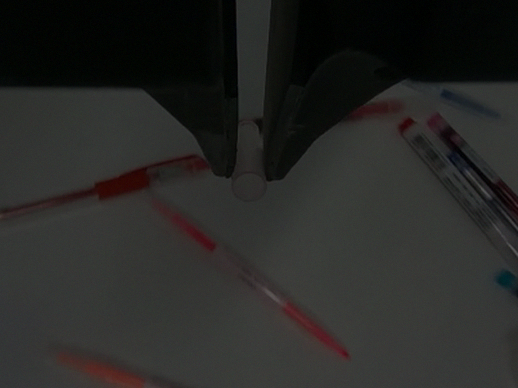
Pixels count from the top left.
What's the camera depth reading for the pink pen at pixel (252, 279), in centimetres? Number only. 27.5
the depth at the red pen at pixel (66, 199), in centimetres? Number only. 26.9
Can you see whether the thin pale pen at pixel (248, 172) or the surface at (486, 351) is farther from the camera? surface at (486, 351)
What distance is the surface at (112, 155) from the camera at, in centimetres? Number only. 28.8
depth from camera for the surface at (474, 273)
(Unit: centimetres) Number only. 30.8
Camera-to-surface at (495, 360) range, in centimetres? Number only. 28.8
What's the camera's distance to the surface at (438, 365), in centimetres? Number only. 28.0
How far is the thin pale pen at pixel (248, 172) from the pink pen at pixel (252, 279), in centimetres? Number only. 14.7
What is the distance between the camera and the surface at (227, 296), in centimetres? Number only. 26.9
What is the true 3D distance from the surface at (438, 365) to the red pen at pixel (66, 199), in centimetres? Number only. 22.5
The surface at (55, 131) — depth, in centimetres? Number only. 28.6
